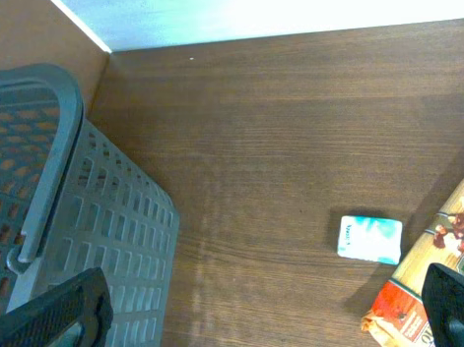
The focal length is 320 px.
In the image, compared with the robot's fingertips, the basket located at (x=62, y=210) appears higher.
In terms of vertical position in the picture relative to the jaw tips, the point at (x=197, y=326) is further down.
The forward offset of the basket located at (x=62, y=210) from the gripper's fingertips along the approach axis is 5in.
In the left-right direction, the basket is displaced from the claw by 6in to the left.
